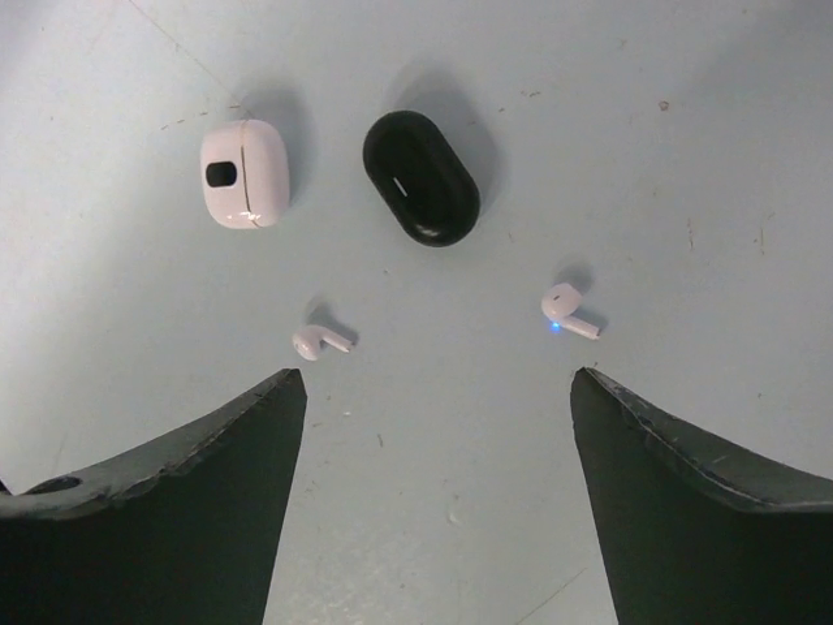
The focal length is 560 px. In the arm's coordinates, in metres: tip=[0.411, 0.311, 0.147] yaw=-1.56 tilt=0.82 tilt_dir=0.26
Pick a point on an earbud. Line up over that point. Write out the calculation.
Earbud: at (562, 298)
Where the gripper would land: (505, 326)
Offset right in the image ≈ 0.027 m
Offset up in the image ≈ 0.015 m
Image right, in the arm's axes = (cos(yaw), sin(yaw)) = (cos(-1.56), sin(-1.56)) = (0.011, -1.000)
Image up, in the arm's axes = (-sin(yaw), cos(yaw)) = (1.000, 0.011)
Move = offset right × image right + offset up × image up = 0.027 × (0.011, -1.000) + 0.015 × (1.000, 0.011) = (0.015, -0.027) m
Target = tip + move = (0.411, 0.311) + (0.015, -0.027) = (0.426, 0.284) m
Distance to move = √(0.015² + (-0.027)²) = 0.031 m
Already lined up (within 0.02 m)? 0.031 ≥ 0.02, so no
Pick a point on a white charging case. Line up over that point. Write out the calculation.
White charging case: at (245, 166)
Where the gripper would land: (505, 326)
Offset right in the image ≈ -0.125 m
Offset up in the image ≈ 0.078 m
Image right, in the arm's axes = (cos(yaw), sin(yaw)) = (cos(-1.56), sin(-1.56)) = (0.011, -1.000)
Image up, in the arm's axes = (-sin(yaw), cos(yaw)) = (1.000, 0.011)
Move = offset right × image right + offset up × image up = -0.125 × (0.011, -1.000) + 0.078 × (1.000, 0.011) = (0.077, 0.126) m
Target = tip + move = (0.411, 0.311) + (0.077, 0.126) = (0.488, 0.437) m
Distance to move = √(0.077² + 0.126²) = 0.148 m
Already lined up (within 0.02 m)? 0.148 ≥ 0.02, so no
